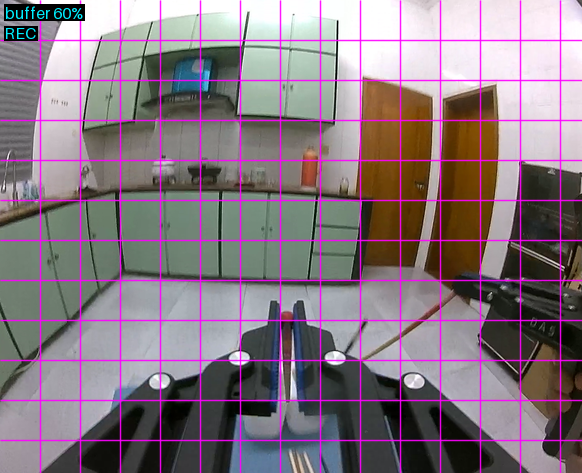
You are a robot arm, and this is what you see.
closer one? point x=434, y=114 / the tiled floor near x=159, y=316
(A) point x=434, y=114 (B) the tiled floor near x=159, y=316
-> B
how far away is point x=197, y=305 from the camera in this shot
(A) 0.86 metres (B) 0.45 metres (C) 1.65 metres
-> C
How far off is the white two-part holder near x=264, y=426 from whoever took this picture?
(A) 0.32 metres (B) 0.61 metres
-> A
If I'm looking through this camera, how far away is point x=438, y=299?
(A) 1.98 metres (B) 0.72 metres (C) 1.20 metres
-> A
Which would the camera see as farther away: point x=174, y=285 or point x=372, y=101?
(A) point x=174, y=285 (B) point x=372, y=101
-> B
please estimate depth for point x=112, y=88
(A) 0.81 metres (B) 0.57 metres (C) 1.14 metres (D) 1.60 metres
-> D
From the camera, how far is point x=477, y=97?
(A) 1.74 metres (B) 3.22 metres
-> A
